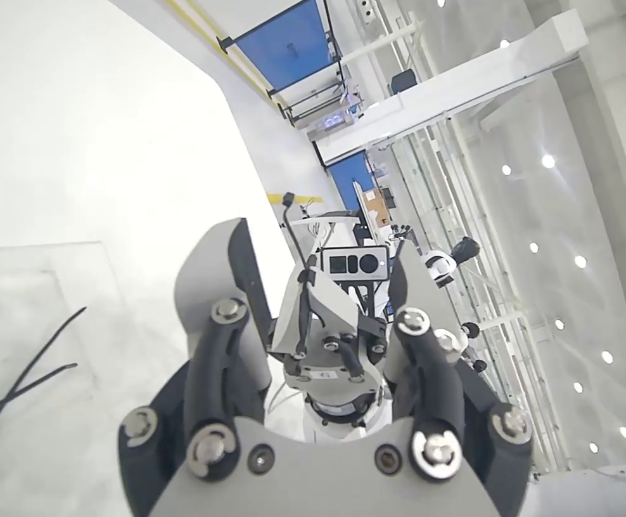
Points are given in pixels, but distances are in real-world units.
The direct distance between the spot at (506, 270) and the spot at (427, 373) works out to five hundred eighty-seven centimetres.
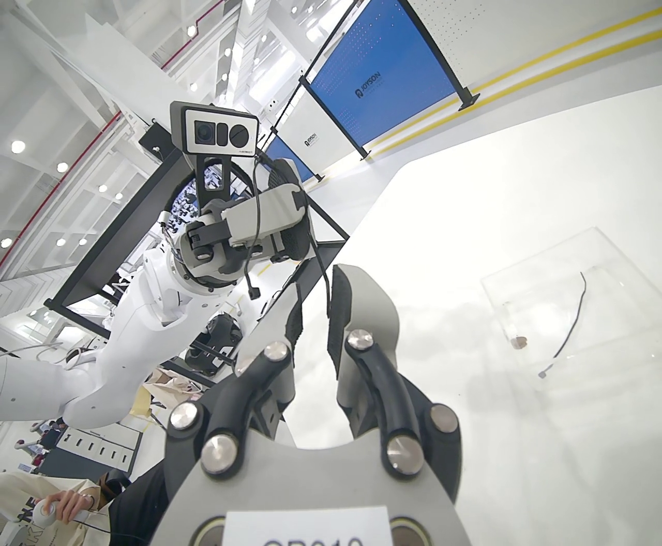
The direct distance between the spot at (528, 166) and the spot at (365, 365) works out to forty centimetres.
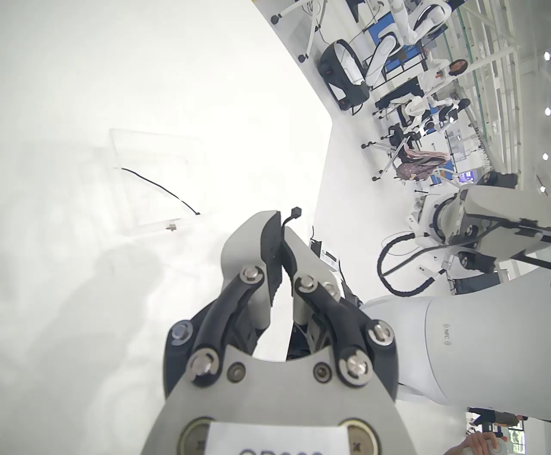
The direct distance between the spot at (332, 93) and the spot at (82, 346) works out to two hundred eighty-eight centimetres.
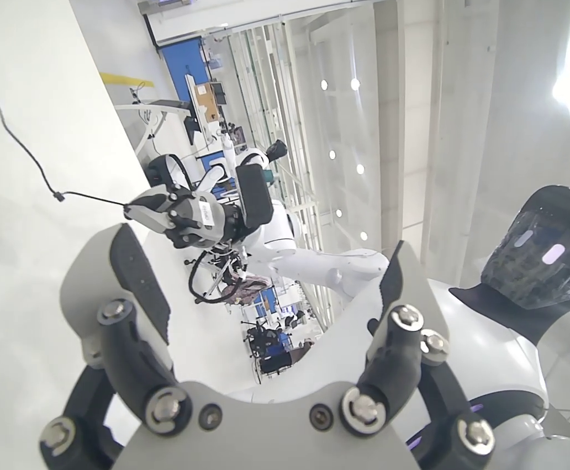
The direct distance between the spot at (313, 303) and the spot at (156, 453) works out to five hundred thirty-three centimetres.
